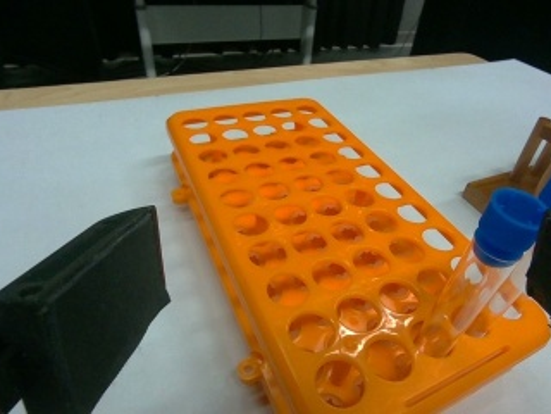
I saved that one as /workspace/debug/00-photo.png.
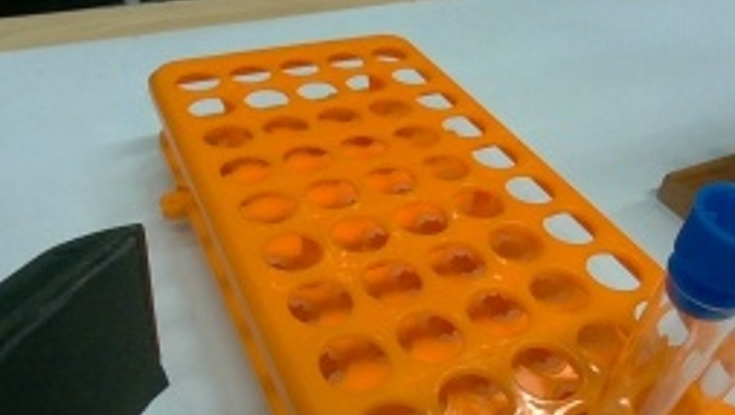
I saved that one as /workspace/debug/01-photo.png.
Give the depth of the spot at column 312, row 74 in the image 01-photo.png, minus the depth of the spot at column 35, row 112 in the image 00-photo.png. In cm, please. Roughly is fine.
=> -8 cm
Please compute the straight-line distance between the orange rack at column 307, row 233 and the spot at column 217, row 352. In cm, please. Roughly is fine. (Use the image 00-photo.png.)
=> about 8 cm
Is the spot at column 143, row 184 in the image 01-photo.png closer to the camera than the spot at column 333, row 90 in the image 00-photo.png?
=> yes
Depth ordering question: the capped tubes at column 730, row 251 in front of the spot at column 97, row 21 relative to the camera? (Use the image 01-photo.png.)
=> yes
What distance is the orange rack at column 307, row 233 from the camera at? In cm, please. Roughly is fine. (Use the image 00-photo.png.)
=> about 19 cm
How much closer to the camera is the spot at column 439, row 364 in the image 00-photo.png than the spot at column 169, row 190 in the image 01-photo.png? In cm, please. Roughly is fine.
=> 15 cm
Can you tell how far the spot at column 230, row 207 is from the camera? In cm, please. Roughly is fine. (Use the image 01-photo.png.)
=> about 21 cm
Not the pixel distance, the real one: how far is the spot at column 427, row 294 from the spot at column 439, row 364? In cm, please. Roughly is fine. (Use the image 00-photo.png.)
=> about 3 cm
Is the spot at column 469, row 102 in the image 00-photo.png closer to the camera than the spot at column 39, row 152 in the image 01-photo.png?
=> no
